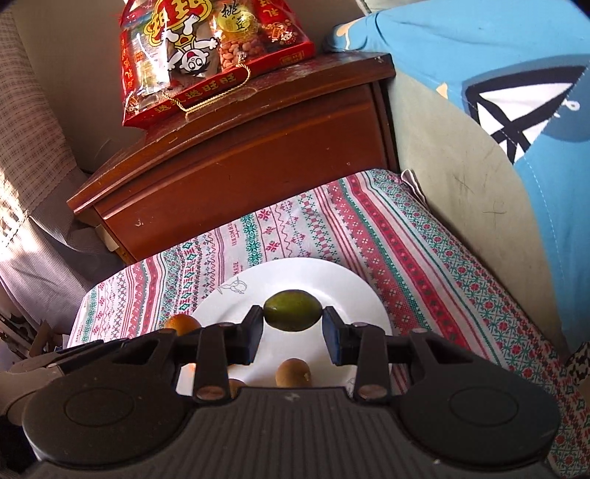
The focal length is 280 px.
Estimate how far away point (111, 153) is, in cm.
66.9
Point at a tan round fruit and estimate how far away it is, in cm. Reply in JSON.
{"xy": [294, 373], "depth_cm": 18.2}
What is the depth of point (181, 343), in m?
0.084
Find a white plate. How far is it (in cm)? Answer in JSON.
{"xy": [336, 286], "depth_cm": 24.5}
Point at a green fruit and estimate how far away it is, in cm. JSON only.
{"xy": [291, 310], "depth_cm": 13.9}
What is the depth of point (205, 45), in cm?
36.6
